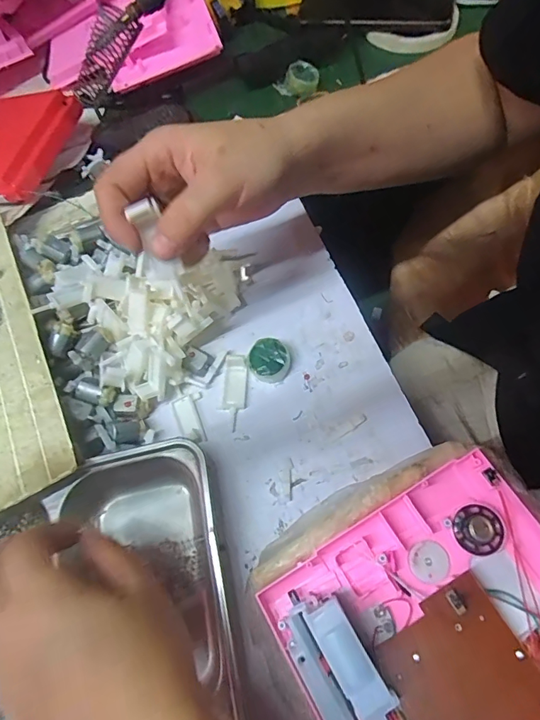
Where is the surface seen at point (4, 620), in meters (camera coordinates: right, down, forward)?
(-0.117, 0.115, 0.198)

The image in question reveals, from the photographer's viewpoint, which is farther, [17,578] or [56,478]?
[56,478]

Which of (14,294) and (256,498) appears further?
(14,294)

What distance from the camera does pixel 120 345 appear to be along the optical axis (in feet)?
1.174

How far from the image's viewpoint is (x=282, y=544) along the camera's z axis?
286mm

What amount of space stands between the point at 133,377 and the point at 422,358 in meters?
0.269

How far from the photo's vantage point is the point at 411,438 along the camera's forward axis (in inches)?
12.96

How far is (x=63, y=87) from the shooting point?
0.522 metres

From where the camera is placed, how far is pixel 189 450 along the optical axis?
12.25 inches

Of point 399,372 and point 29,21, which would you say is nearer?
point 399,372

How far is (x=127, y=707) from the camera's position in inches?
7.05

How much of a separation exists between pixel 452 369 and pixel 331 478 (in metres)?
0.169

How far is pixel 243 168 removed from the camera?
254mm

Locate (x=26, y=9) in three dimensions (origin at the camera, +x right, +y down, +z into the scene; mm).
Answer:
(-284, -410, 526)

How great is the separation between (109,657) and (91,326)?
0.856 feet

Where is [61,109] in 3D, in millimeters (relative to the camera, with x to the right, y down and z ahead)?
(-204, -246, 441)

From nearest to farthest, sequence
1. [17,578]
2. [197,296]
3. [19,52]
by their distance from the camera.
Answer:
[17,578], [197,296], [19,52]

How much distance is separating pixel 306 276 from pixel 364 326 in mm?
70

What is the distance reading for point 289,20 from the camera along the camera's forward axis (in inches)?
20.24

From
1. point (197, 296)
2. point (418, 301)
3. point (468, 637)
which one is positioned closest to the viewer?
point (468, 637)

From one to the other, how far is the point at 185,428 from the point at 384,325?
870mm

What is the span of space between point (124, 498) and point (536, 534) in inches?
10.84

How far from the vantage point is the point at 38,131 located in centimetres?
42.8
